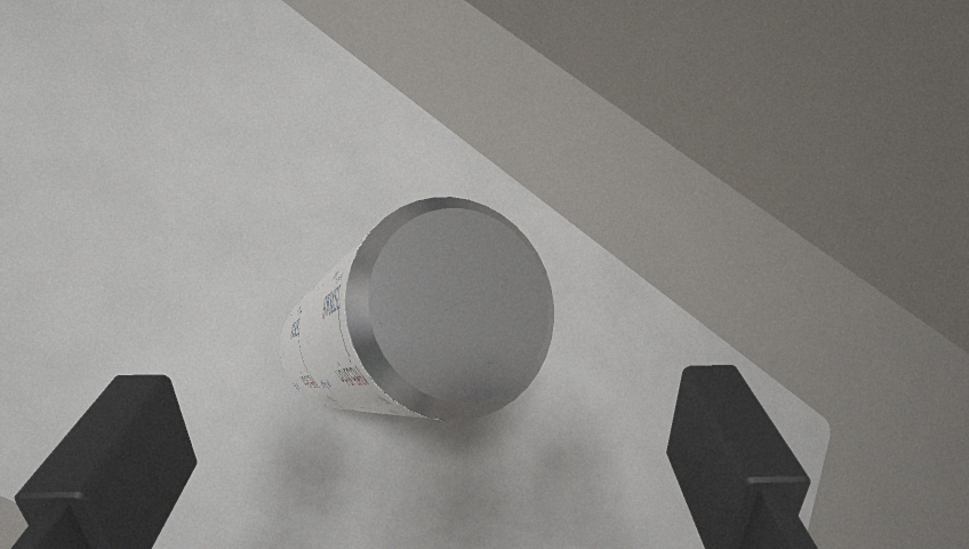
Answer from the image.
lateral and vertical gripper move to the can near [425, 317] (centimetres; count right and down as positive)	(-0.3, -0.2)
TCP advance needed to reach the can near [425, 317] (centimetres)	3.0
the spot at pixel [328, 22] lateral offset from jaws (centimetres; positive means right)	-5.9
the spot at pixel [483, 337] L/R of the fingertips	right
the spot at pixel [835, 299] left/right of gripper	right
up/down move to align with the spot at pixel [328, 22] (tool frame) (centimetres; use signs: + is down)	-4.5
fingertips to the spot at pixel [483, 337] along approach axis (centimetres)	3.1
